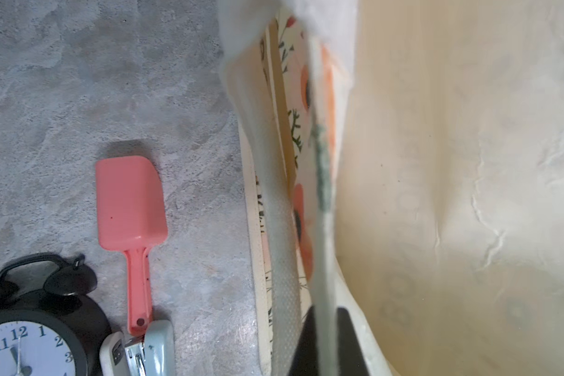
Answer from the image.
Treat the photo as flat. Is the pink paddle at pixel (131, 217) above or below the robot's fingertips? Above
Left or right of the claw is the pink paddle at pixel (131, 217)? Left
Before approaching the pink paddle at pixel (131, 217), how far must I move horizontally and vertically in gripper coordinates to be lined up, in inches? Left: 6.4in; down: 3.4in
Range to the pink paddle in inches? Approximately 10.5in
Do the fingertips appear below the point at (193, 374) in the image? No
